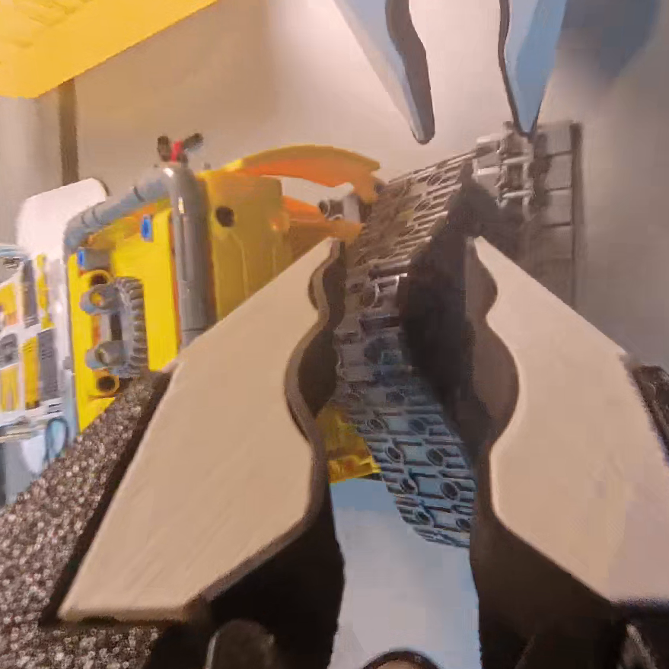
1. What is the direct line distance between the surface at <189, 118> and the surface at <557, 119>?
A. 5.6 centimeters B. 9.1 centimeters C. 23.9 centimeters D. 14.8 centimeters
C
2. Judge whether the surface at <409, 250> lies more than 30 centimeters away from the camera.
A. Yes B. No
B
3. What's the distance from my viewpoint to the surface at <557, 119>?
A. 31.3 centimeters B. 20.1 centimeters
B
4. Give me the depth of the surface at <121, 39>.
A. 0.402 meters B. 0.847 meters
A
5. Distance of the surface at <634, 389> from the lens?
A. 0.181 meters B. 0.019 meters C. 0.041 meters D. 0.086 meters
D
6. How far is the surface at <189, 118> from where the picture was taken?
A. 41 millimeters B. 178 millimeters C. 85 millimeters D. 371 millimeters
D
